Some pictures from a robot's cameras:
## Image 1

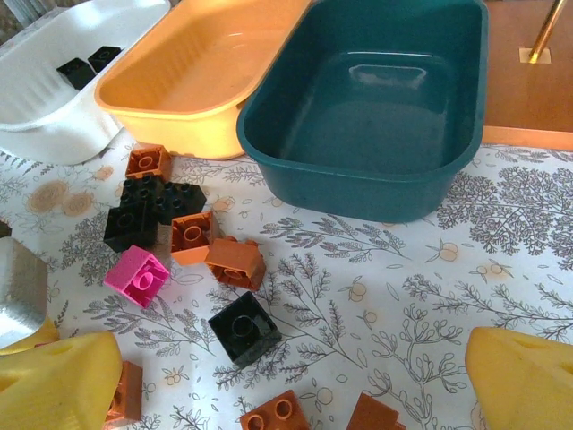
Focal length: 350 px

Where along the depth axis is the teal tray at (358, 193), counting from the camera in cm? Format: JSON {"value_cm": 22.6}
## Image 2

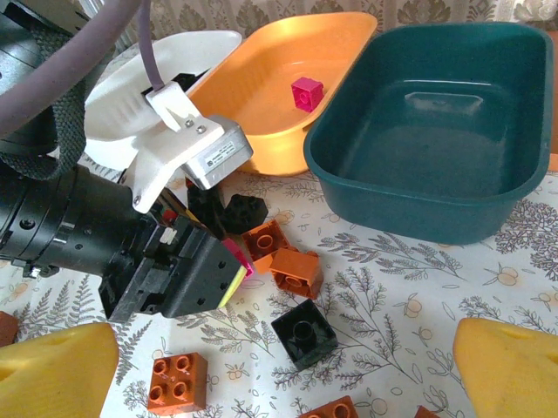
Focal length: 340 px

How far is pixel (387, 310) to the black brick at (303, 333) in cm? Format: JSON {"value_cm": 6.3}
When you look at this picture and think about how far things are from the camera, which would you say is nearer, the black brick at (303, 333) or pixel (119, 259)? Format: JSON {"value": "pixel (119, 259)"}
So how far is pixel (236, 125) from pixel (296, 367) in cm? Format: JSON {"value_cm": 15.3}
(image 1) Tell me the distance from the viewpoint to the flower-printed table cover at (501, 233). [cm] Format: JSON {"value_cm": 24.2}
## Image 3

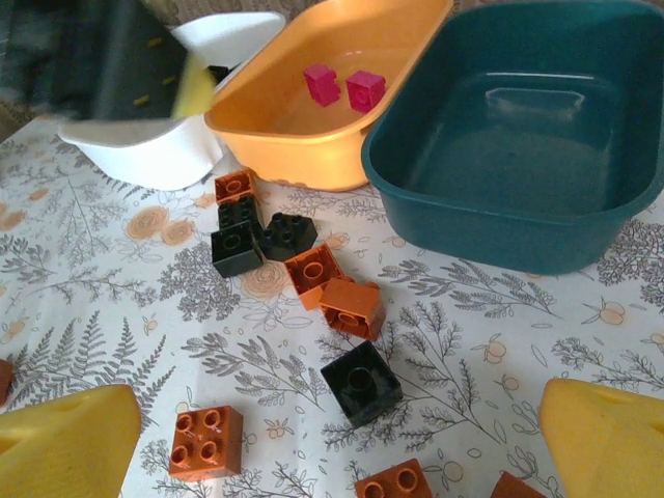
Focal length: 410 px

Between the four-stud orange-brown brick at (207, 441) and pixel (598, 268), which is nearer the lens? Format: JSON {"value": "four-stud orange-brown brick at (207, 441)"}
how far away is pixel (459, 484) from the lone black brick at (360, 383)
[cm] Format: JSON {"value_cm": 6.5}
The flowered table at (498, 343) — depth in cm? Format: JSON {"value_cm": 23.0}
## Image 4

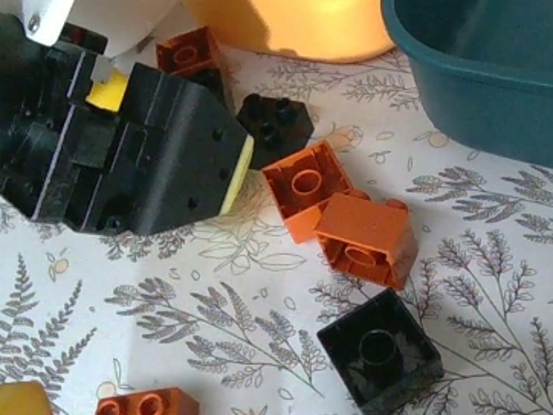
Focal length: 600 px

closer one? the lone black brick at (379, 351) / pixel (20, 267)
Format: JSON {"value": "lone black brick at (379, 351)"}
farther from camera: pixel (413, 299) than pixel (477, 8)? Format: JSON {"value": false}
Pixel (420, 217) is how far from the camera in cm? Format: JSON {"value_cm": 25.1}
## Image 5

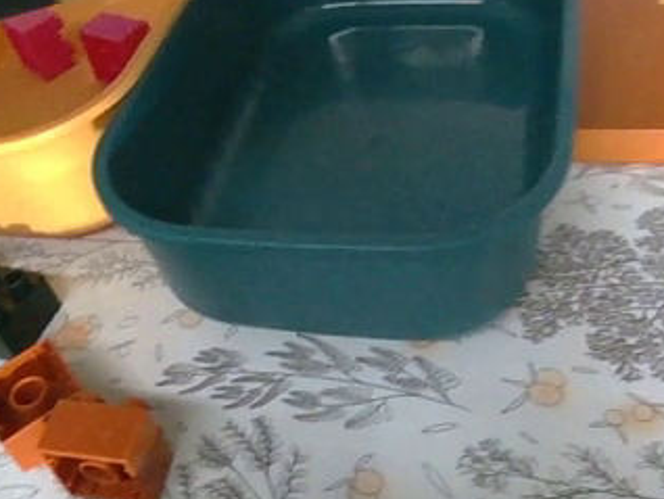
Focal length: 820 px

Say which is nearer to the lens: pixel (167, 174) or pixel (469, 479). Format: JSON {"value": "pixel (469, 479)"}
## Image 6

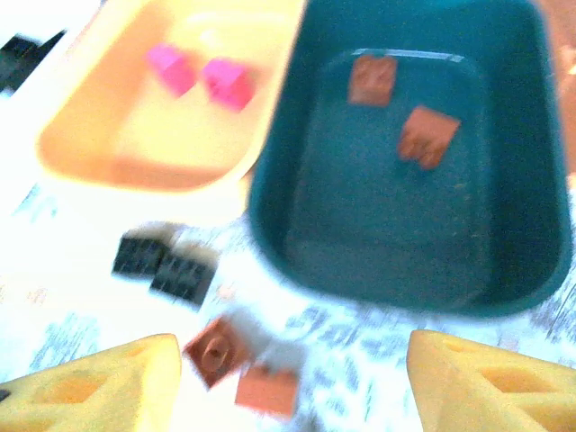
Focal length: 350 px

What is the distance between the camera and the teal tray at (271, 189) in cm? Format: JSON {"value_cm": 21.1}
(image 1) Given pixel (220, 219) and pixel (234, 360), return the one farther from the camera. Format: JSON {"value": "pixel (220, 219)"}
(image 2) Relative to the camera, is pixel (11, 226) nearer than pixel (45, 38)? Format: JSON {"value": false}
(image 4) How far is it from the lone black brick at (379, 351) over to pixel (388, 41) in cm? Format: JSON {"value_cm": 16.5}
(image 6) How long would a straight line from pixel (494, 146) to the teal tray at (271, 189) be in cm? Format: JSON {"value_cm": 16.9}
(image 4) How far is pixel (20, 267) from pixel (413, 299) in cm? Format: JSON {"value_cm": 19.1}
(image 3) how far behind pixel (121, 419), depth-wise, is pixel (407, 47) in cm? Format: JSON {"value_cm": 34.9}
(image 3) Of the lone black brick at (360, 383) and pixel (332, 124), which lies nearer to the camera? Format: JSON {"value": "lone black brick at (360, 383)"}
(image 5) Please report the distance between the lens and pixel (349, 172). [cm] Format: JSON {"value_cm": 35.7}
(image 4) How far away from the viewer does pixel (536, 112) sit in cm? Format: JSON {"value_cm": 20.6}
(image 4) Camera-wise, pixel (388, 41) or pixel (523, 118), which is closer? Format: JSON {"value": "pixel (523, 118)"}
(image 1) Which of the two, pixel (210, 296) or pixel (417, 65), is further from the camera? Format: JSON {"value": "pixel (417, 65)"}
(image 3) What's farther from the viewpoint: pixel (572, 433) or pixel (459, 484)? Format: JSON {"value": "pixel (459, 484)"}
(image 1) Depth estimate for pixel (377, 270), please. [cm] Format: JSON {"value_cm": 24.1}
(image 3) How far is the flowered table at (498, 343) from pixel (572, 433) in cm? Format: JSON {"value_cm": 15.4}
